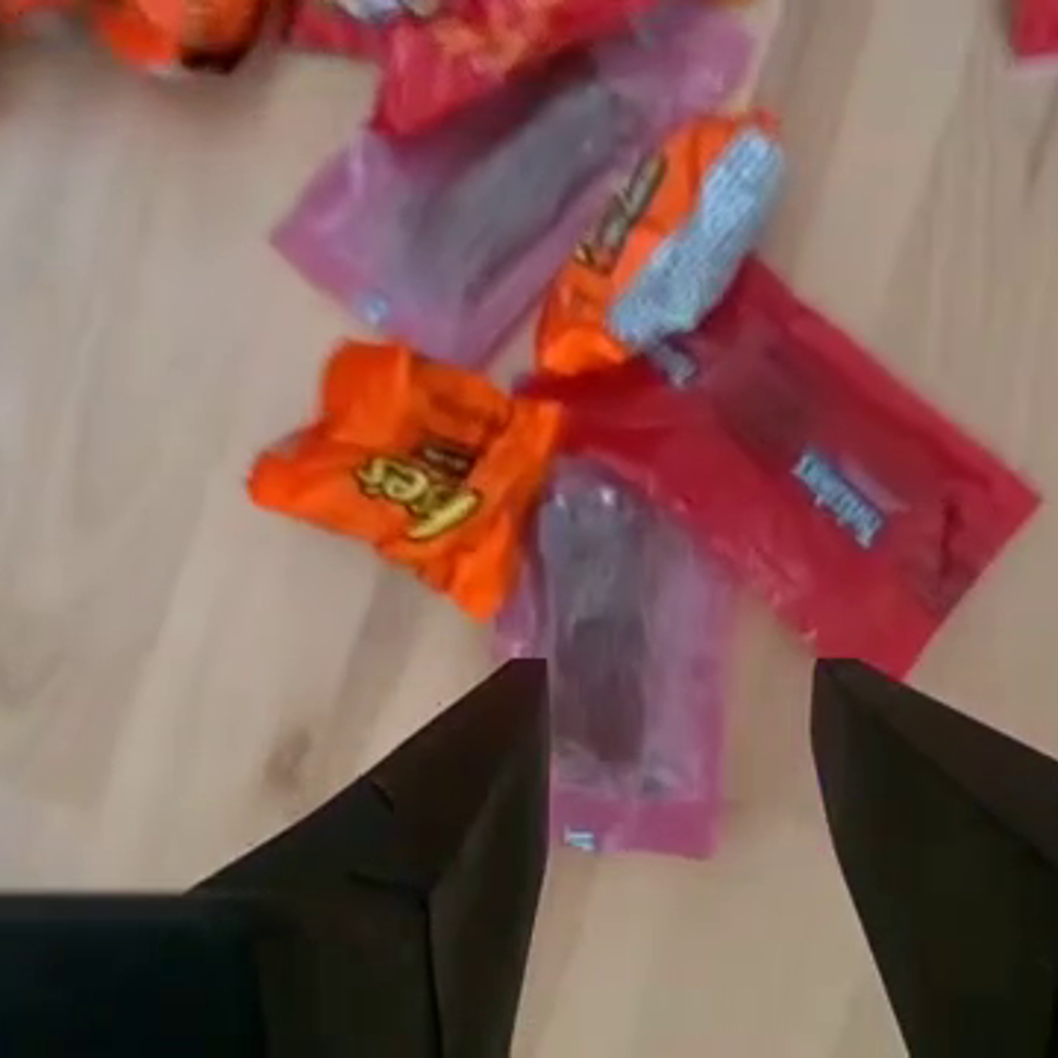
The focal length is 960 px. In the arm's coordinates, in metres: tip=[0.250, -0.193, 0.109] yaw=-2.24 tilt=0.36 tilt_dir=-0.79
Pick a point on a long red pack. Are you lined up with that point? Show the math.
Long red pack: at (853, 504)
Going straight down, the gripper lands at: (613, 623)
Offset right in the picture ≈ 0.056 m
Offset up in the picture ≈ 0.028 m
Picture right, in the arm's axes = (cos(yaw), sin(yaw)) = (cos(-2.24), sin(-2.24)) = (-0.620, -0.784)
Picture up, in the arm's axes = (-sin(yaw), cos(yaw)) = (0.784, -0.620)
Move = offset right × picture right + offset up × picture up = 0.056 × (-0.620, -0.784) + 0.028 × (0.784, -0.620) = (-0.013, -0.061) m
Goal = tip + move = (0.250, -0.193) + (-0.013, -0.061) = (0.237, -0.254) m
Length of the move = √((-0.013)² + (-0.061)²) = 0.062 m
Lined up (within 0.02 m)? 0.062 ≥ 0.02, so no
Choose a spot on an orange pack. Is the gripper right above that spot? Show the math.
Orange pack: at (415, 471)
Going straight down, the gripper lands at: (613, 623)
Offset right in the picture ≈ -0.044 m
Offset up in the picture ≈ 0.035 m
Picture right, in the arm's axes = (cos(yaw), sin(yaw)) = (cos(-2.24), sin(-2.24)) = (-0.620, -0.784)
Picture up, in the arm's axes = (-sin(yaw), cos(yaw)) = (0.784, -0.620)
Move = offset right × picture right + offset up × picture up = -0.044 × (-0.620, -0.784) + 0.035 × (0.784, -0.620) = (0.055, 0.013) m
Goal = tip + move = (0.250, -0.193) + (0.055, 0.013) = (0.305, -0.180) m
Length of the move = √(0.055² + 0.013²) = 0.057 m
Lined up (within 0.02 m)? 0.057 ≥ 0.02, so no
